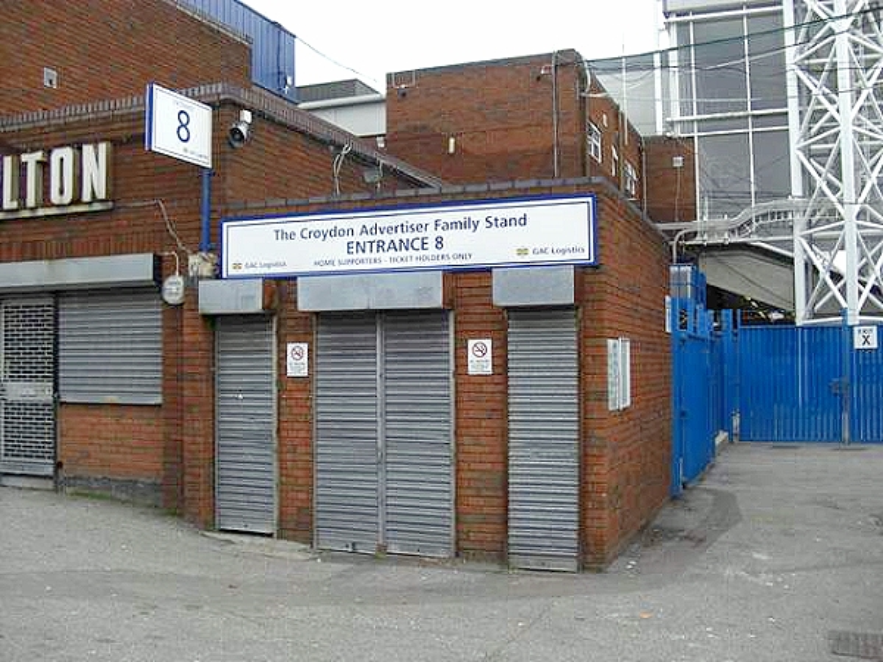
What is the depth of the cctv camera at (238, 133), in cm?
985.2
